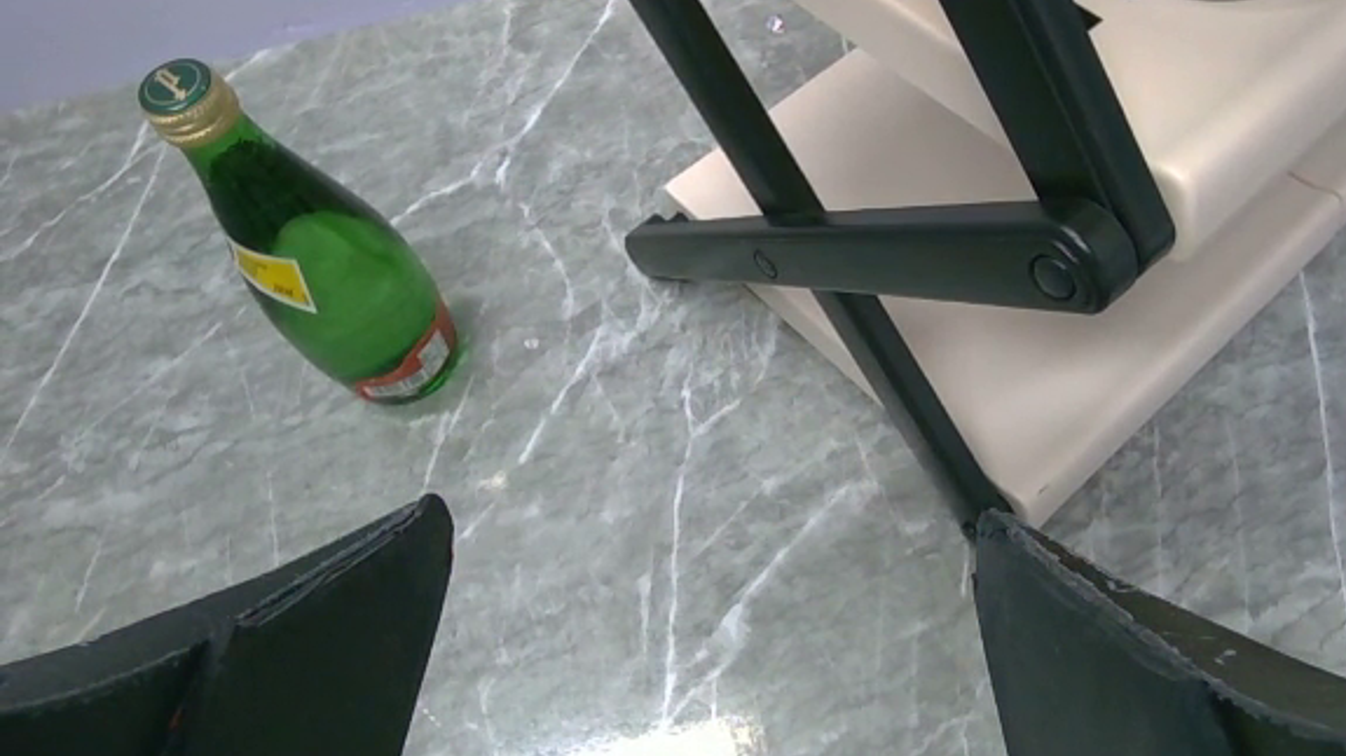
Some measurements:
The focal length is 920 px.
Operator: Horizontal position check: is the green bottle right or left of the bottom tier in the image?
Options: left | right
Robot: left
Operator: Assuming the green bottle stays put, should the bottom tier be carried down or up in the picture to reach it?
Options: down | up
Robot: up
Operator: Is the green bottle too wide for the jaws at an opening of 7 centimeters?
Options: No | Yes
Robot: No
